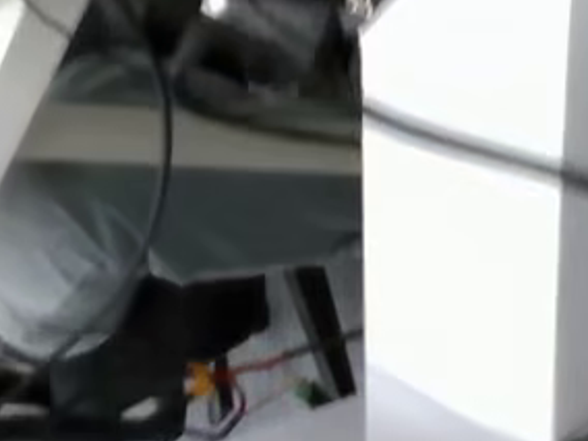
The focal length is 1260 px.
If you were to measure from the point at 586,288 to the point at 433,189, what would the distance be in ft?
0.301

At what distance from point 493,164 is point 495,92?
0.044m

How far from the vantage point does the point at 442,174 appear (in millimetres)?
625

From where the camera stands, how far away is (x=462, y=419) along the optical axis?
68.7 cm

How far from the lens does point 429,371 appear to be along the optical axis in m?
0.698

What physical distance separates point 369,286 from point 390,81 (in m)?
0.144

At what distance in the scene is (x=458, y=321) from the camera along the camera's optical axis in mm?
660

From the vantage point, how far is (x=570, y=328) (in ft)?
1.999

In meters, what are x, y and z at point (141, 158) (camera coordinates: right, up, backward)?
(-0.224, 0.091, -1.890)

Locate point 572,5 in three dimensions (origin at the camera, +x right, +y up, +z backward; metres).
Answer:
(0.109, 0.084, -0.499)

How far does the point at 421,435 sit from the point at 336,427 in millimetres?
186

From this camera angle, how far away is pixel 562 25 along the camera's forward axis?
1.661 feet

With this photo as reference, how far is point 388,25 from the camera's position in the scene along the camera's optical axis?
23.74 inches

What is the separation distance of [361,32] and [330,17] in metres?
0.018

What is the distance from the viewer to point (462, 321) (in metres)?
0.656

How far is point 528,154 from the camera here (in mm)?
554

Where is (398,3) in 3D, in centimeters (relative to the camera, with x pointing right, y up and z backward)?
(4.8, 10.0, -59.0)
